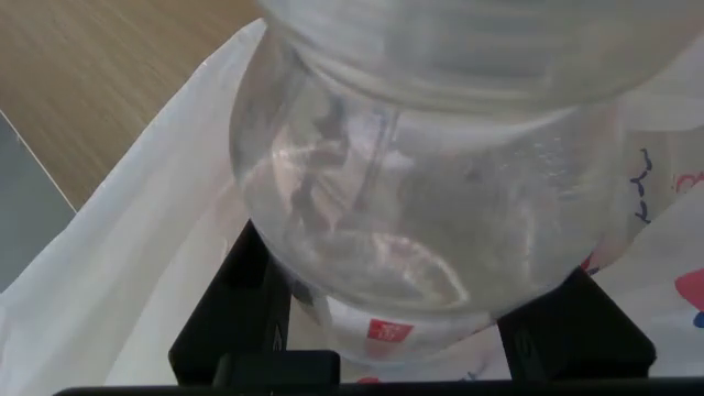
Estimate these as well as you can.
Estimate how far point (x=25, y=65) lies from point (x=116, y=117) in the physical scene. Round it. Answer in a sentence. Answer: It comes to 0.12 meters.
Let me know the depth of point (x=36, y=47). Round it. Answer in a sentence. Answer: Point (x=36, y=47) sits about 0.33 meters away.
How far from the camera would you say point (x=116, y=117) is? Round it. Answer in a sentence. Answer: I'd estimate 0.28 meters.
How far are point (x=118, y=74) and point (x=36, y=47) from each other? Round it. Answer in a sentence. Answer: That's roughly 0.10 meters.
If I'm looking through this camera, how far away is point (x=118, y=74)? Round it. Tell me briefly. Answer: About 0.31 meters.
